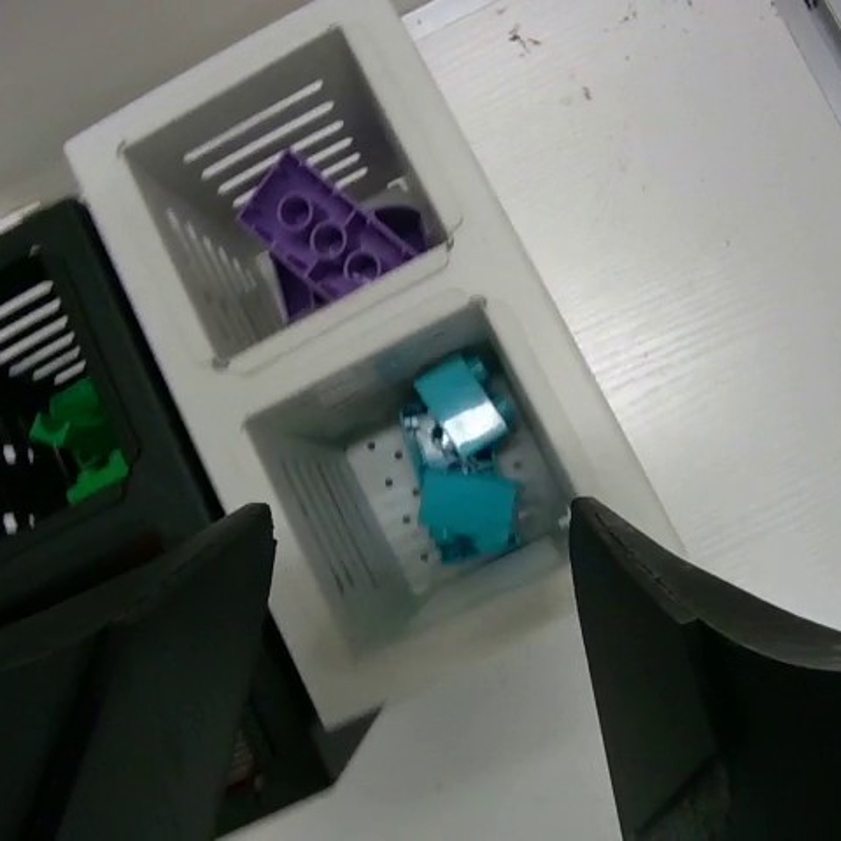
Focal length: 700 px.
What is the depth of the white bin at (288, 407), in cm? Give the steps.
Actual span ≈ 18.5 cm
Edge pixels: (223, 52), (507, 645)
Span in pixels = √((507 − 223)² + (645 − 52)²) = 657 px
Distance = focal length × actual span / span in pixels = 700 × 18.5 / 657 = 19.7 cm
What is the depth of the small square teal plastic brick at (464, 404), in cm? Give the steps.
Actual span ≈ 1.9 cm
Edge pixels: (437, 422), (484, 392)
Span in pixels = √((484 − 437)² + (422 − 392)²) = 56 px
Distance = focal length × actual span / span in pixels = 700 × 1.9 / 56 = 23.8 cm
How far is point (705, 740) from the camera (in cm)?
7.4
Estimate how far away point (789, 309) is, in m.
0.302
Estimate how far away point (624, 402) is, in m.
0.308
